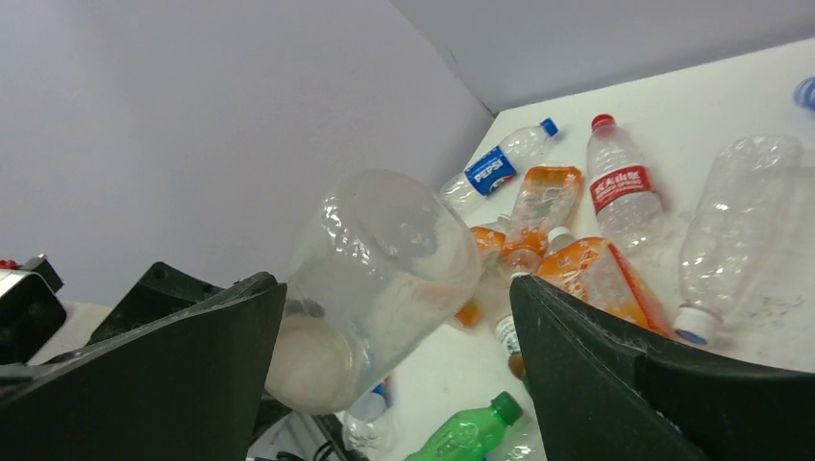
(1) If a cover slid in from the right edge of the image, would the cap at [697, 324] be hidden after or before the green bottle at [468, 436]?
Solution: Before
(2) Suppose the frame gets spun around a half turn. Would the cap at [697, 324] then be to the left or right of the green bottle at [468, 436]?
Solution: Left
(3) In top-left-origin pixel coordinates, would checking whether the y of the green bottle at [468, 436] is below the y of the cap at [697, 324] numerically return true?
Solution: No
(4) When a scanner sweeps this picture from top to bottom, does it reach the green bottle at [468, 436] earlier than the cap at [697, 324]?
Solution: No
